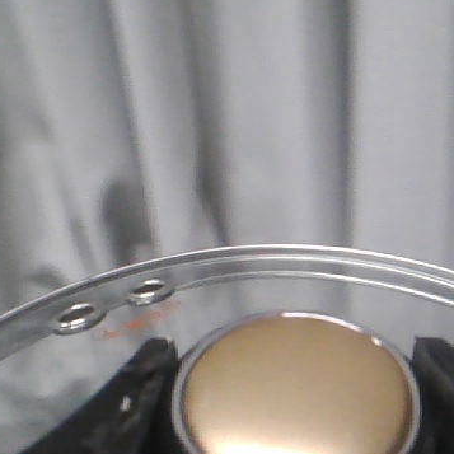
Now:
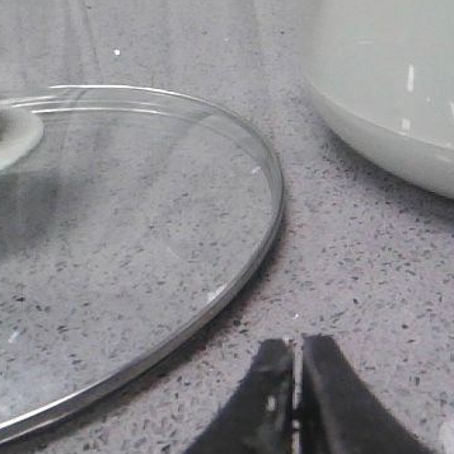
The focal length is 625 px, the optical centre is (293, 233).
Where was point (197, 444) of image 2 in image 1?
on the gripper
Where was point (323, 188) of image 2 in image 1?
out of view
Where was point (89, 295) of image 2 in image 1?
out of view
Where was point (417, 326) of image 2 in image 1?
out of view
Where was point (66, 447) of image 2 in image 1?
out of view
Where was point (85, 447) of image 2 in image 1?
out of view
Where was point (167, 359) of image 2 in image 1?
out of view
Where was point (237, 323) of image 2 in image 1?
out of view
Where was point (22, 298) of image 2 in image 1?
out of view
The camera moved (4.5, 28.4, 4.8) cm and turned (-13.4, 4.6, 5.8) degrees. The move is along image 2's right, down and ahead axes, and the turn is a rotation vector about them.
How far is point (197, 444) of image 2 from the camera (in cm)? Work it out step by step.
Match in image 1: it moves with the camera, so can't triangulate
Depth by eye ≈ 7.6 cm
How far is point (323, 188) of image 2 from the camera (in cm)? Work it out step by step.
Match in image 1: out of view, so can't triangulate
Depth by eye ≈ 26.7 cm
